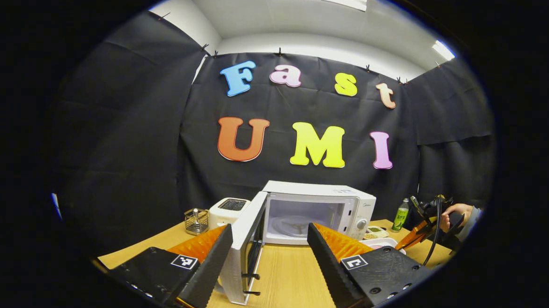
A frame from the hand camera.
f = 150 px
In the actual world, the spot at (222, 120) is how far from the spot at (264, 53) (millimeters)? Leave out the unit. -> 743
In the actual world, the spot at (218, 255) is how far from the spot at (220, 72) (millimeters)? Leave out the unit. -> 1204
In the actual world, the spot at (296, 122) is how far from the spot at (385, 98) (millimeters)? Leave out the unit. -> 806
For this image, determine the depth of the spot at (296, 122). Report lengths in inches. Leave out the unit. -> 35.0
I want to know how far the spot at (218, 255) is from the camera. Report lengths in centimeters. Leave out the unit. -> 8.5
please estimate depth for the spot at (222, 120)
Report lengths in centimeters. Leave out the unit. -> 87.2
